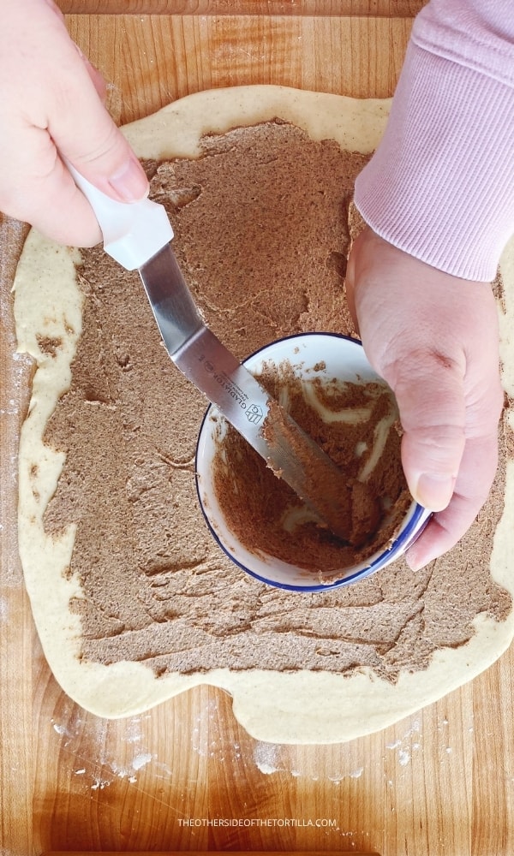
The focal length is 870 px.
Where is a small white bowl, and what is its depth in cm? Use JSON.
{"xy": [208, 443], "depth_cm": 35.7}
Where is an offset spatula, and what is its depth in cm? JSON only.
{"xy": [214, 359], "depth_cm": 34.9}
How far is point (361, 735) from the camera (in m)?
0.416
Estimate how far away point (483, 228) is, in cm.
33.6
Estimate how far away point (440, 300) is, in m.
0.342
